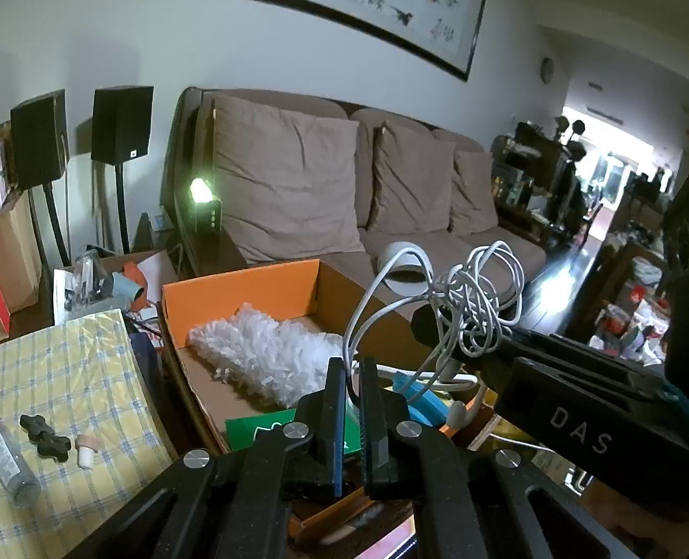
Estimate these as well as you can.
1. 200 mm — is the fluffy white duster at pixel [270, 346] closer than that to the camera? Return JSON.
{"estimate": false}
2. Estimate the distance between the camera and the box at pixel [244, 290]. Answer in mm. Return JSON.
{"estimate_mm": 404}
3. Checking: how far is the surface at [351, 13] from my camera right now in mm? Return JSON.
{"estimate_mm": 1036}
